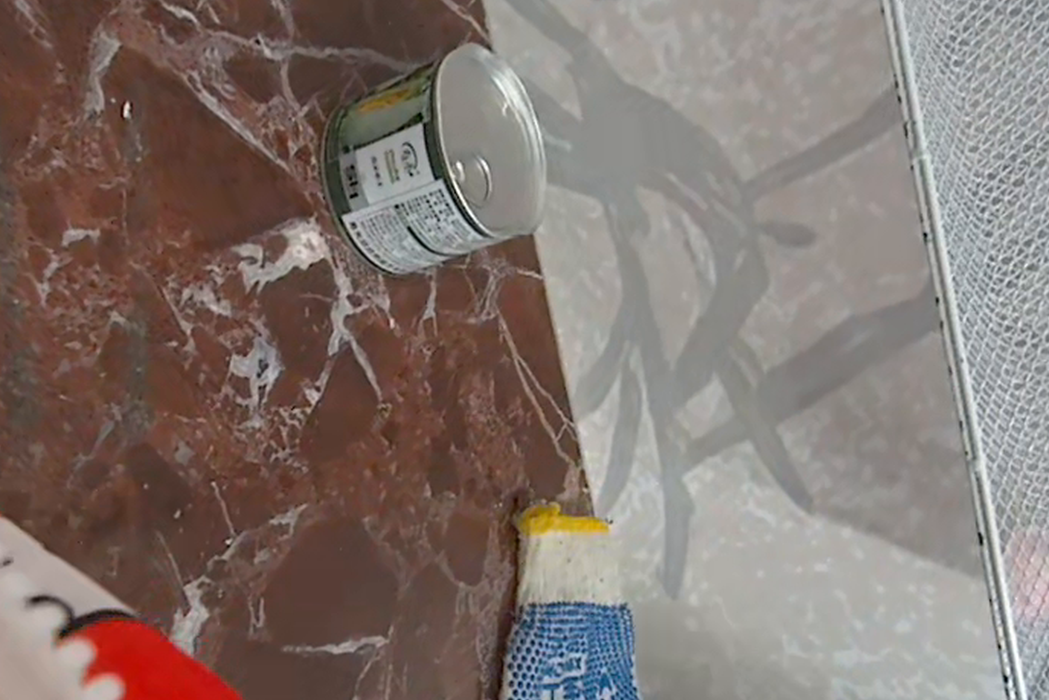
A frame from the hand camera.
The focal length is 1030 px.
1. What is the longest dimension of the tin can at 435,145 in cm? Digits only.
9.4
